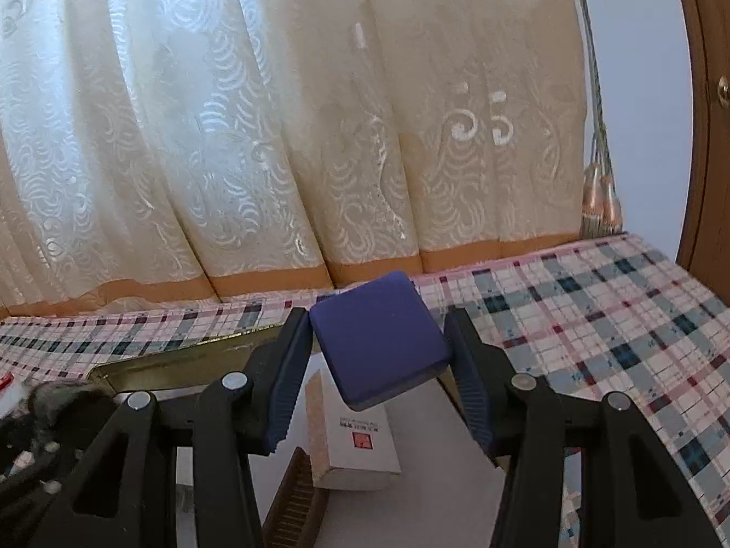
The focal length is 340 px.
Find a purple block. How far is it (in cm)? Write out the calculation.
Position in the image: (383, 344)
Edges: (327, 362), (430, 315)
Size in the image = √((430 - 327)² + (362 - 315)²) = 113 px
Physical size ≈ 3.7 cm
Depth = focal length · physical size / size in the image = 340 · 3.7 / 113 = 11.1 cm
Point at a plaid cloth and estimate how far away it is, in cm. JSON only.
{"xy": [602, 317], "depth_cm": 24.5}
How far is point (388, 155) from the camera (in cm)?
30.8
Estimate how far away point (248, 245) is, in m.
0.344
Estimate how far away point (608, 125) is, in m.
0.354
